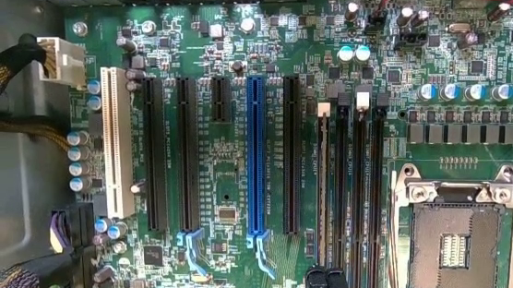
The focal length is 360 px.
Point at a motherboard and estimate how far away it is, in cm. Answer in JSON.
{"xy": [261, 142], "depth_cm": 20.5}
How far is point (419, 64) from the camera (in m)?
0.203
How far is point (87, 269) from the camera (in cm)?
21.7
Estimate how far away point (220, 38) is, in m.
0.208
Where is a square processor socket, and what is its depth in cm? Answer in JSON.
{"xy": [454, 235], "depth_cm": 21.1}
